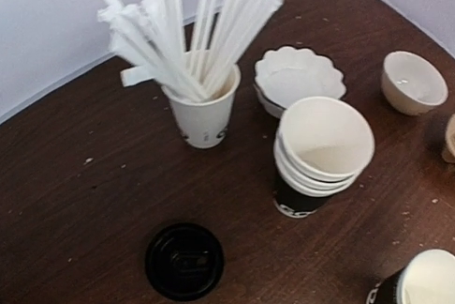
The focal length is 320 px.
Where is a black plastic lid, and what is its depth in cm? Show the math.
Location: (183, 255)
Endpoints: (145, 262), (224, 262)
Apparent size = 224 - 145 = 79 px
Actual size ≈ 8.9 cm
Distance from the camera = focal length * actual size / apparent size = 320 * 8.9 / 79 = 36.1 cm
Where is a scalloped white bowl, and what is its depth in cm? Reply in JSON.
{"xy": [292, 74], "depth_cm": 48.7}
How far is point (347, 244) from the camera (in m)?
0.371
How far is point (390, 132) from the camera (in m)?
0.455
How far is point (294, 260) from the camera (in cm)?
36.1
